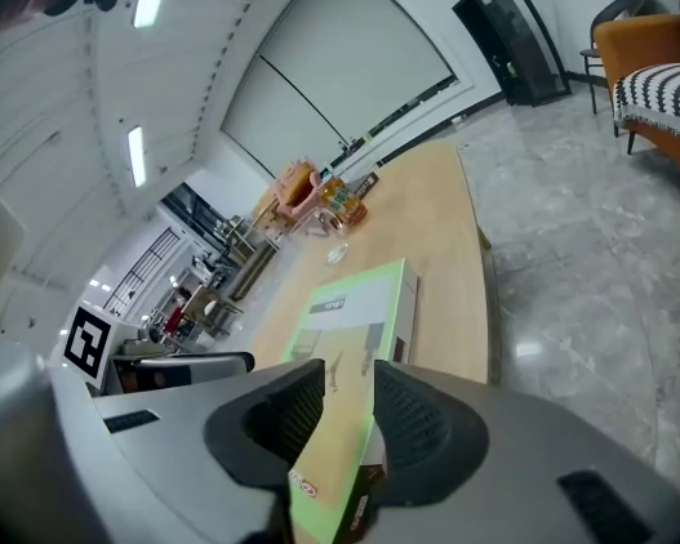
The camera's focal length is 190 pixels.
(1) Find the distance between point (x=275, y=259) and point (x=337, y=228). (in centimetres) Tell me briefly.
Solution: Roughly 353.9 cm in a straight line.
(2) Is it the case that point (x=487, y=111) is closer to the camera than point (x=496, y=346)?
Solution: No
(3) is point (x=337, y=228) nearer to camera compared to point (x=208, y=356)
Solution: No
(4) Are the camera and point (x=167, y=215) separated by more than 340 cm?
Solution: Yes
